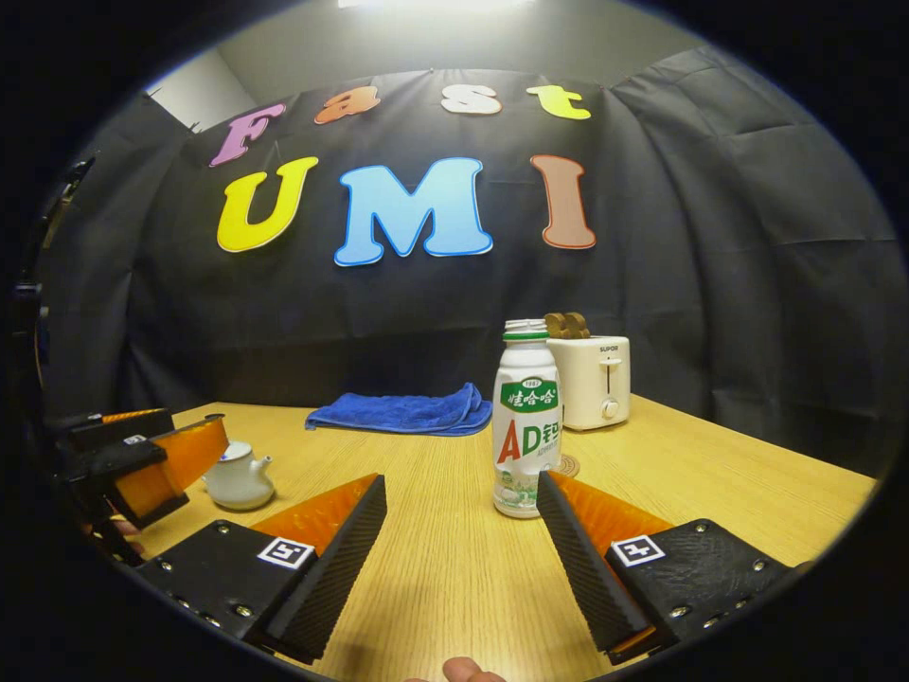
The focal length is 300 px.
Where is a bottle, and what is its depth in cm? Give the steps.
Location: (528, 377)
Opposite edges: (491, 418), (561, 418)
Span in pixels = 561 - 491 = 70 px
True span: about 5.4 cm
Depth = focal length * true span / span in pixels = 300 * 5.4 / 70 = 23.1 cm
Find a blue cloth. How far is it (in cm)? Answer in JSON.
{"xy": [453, 415], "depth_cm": 51.0}
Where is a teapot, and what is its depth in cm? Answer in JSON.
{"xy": [238, 481], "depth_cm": 20.7}
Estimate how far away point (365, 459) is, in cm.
37.5
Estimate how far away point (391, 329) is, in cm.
64.1
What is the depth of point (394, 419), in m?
0.513
